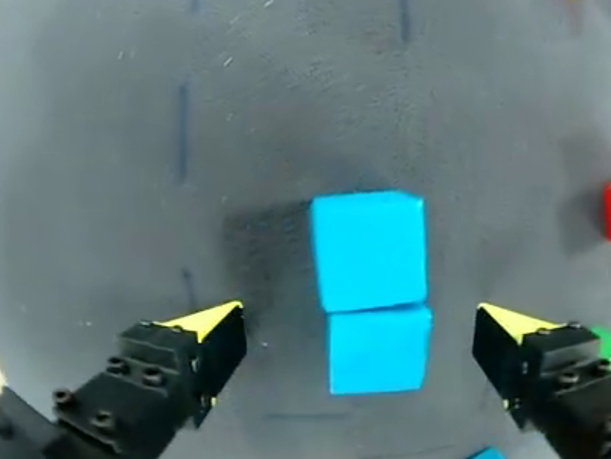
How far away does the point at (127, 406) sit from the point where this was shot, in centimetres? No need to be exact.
5 centimetres.
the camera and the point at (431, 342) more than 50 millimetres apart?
Yes.
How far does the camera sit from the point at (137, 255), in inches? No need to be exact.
5 inches.
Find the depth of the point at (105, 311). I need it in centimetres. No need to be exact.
13 centimetres.
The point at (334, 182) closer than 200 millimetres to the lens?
Yes.
